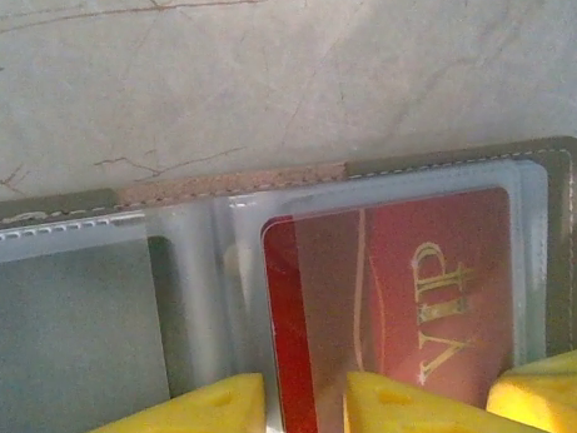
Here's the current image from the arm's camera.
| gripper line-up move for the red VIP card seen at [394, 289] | Right: 18 millimeters, up: 16 millimeters |
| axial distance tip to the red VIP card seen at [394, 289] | 13 millimeters |
